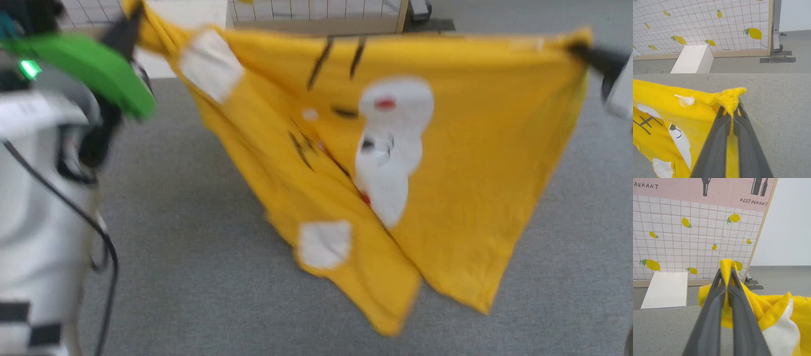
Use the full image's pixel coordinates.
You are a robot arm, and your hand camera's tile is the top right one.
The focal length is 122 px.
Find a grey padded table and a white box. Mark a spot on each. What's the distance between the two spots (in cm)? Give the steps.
Grey padded table: pixel (804, 118), depth ≈ 31.8 cm
White box: pixel (693, 59), depth ≈ 93.8 cm
Offset in the image plane ≈ 55.7 cm
Depth offset = 93.8 - 31.8 = 62.0 cm
Straight-line distance = sqrt(offset in the image plane^2 + depth offset^2) = sqrt(55.7^2 + 62.0^2) = 83.3 cm
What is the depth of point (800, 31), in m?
1.00
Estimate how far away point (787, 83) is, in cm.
39.8
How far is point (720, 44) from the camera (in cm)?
95.7
